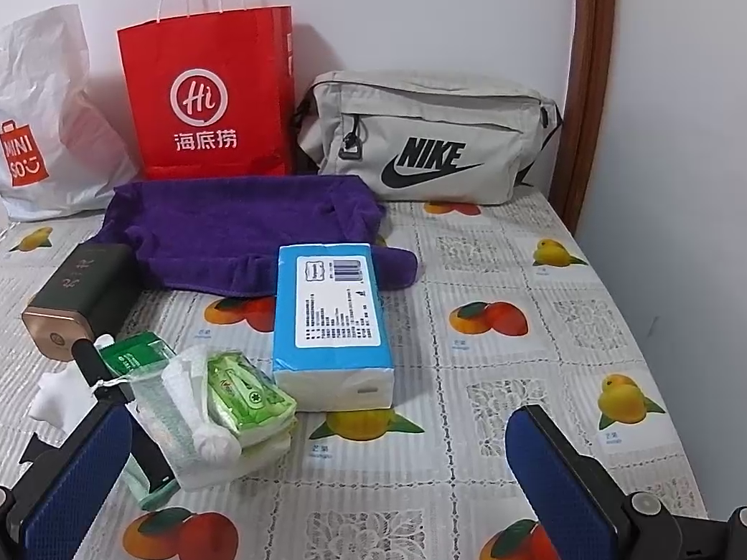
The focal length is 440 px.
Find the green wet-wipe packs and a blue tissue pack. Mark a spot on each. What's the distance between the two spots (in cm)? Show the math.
Green wet-wipe packs: at (250, 401), depth ≈ 28.8 cm
Blue tissue pack: at (332, 322), depth ≈ 34.5 cm
Offset across the image ≈ 7.5 cm
Depth offset = 34.5 - 28.8 = 5.7 cm
Straight-line distance = sqrt(offset across the image^2 + depth offset^2) = sqrt(7.5^2 + 5.7^2) = 9.4 cm
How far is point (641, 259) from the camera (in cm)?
53.7
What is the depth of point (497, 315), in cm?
42.6
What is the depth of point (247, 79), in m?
0.544
